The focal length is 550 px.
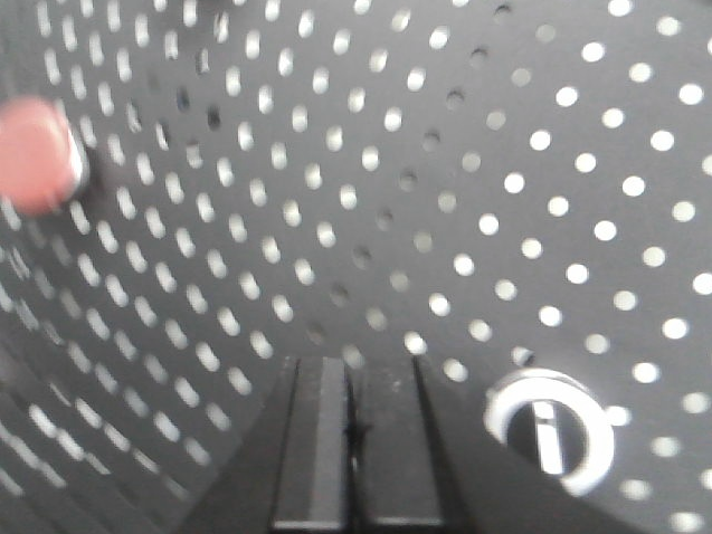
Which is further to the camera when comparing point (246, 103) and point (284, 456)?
point (246, 103)

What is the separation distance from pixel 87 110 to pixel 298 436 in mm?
206

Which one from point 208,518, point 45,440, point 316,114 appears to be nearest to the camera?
point 208,518

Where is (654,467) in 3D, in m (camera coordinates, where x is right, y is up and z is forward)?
(0.094, -0.064, 0.180)

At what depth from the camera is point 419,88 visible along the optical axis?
197mm

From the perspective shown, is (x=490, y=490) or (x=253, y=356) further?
(x=253, y=356)

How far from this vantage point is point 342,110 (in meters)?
0.205

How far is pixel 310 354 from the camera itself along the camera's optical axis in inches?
8.19

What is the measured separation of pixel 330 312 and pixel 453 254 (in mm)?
50

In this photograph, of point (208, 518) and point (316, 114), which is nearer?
point (208, 518)

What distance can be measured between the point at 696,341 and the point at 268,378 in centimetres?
14.4

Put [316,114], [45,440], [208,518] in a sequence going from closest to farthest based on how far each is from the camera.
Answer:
1. [208,518]
2. [316,114]
3. [45,440]

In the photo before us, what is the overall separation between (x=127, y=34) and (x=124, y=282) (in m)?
0.104

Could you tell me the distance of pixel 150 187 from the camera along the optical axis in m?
0.226

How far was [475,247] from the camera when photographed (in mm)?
193

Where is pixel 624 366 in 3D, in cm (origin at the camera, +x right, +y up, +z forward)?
(8.7, -3.2, 18.2)

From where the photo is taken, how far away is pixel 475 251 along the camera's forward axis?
0.633ft

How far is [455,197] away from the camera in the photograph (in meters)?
0.195

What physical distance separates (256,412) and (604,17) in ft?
0.608

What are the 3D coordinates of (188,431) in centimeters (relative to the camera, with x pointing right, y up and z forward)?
(-6.5, -6.4, 21.9)

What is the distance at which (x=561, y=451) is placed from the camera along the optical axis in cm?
16.0

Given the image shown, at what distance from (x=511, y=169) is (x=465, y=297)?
0.047 metres

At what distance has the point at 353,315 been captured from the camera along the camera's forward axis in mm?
204
